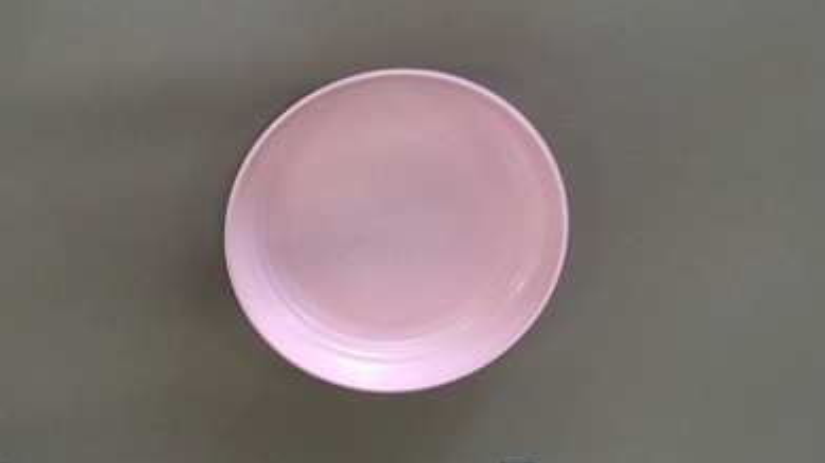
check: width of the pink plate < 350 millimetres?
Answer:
Yes.
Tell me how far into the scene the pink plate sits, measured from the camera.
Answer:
496 millimetres.
